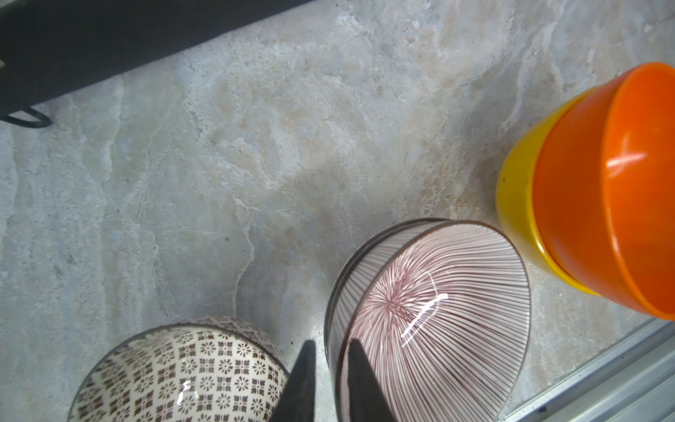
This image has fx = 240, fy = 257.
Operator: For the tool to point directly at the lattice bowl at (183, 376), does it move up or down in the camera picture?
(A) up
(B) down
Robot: (B) down
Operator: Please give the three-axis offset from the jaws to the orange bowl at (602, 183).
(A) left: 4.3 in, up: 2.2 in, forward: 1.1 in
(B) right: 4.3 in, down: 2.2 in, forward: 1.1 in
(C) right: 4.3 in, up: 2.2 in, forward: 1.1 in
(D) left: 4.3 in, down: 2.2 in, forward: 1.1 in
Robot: (C) right: 4.3 in, up: 2.2 in, forward: 1.1 in
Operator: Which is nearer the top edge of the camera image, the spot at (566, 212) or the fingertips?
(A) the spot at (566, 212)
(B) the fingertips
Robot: (A) the spot at (566, 212)
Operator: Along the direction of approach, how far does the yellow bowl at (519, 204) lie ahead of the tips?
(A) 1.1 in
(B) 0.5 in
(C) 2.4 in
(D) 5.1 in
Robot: (C) 2.4 in
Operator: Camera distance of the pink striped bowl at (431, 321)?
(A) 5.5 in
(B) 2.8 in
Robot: (A) 5.5 in
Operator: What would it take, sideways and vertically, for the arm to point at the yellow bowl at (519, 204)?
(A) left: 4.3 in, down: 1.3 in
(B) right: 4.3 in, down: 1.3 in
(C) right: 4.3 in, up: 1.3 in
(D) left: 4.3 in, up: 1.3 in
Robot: (C) right: 4.3 in, up: 1.3 in
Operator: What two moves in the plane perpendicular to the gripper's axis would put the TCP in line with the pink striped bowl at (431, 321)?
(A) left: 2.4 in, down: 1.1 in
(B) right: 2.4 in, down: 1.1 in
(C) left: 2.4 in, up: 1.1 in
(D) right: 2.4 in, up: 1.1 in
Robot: (B) right: 2.4 in, down: 1.1 in
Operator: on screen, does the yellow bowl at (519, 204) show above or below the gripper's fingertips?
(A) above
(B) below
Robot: (A) above
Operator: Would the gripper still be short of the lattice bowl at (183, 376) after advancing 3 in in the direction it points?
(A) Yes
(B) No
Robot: (B) No
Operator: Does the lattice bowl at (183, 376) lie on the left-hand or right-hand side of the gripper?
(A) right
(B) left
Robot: (B) left
